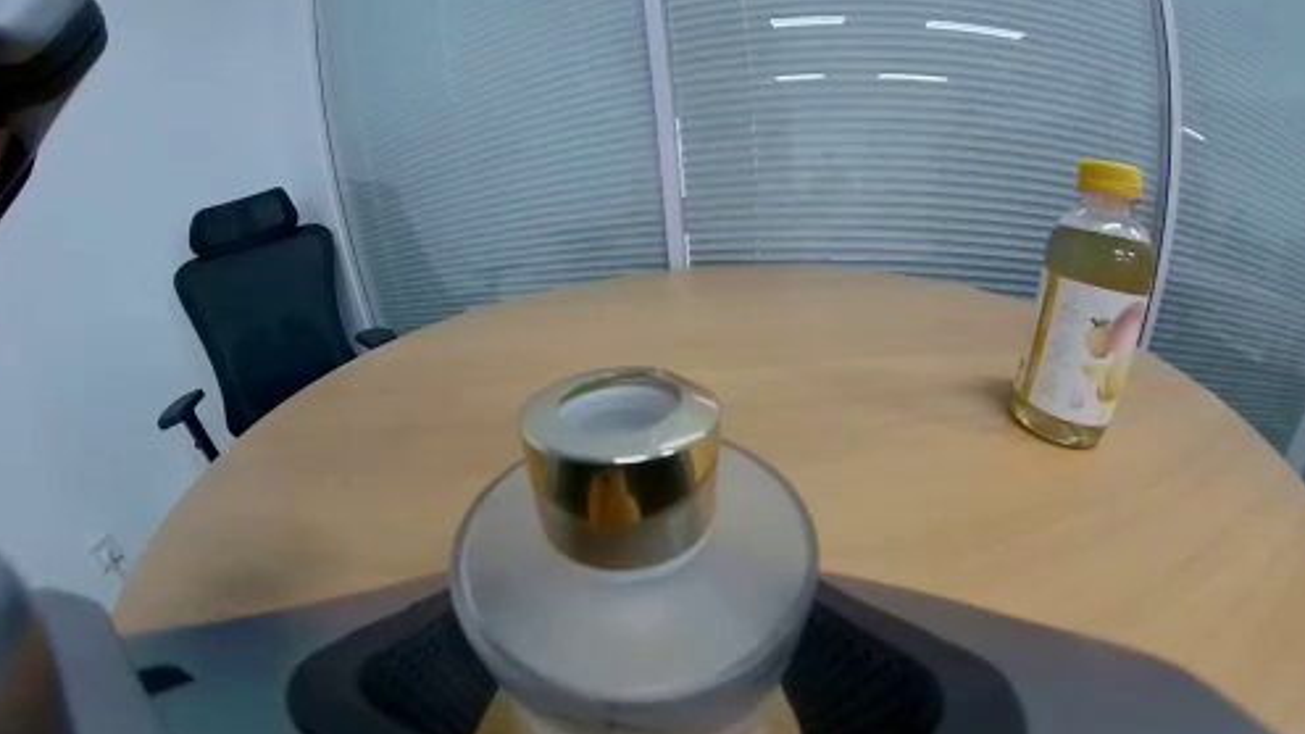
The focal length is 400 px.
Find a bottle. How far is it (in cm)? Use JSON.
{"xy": [635, 574], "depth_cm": 6.3}
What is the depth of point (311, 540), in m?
0.18
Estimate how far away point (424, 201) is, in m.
0.95
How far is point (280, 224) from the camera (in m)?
0.94
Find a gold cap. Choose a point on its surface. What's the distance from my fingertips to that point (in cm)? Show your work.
Where the fingertips would meet: pixel (613, 564), depth: about 10.7 cm
Gold cap: pixel (622, 448), depth: about 5.4 cm
Forward = object depth - fingertip depth = 5.4 - 10.7 = -5.3 cm
Right of the fingertips: about 0.5 cm
Down from the fingertips: about -4.3 cm
Straight-line distance = sqrt(forward^2 + right^2 + down^2) = sqrt((-5.3)^2 + 0.5^2 + (-4.3)^2) = 6.8 cm
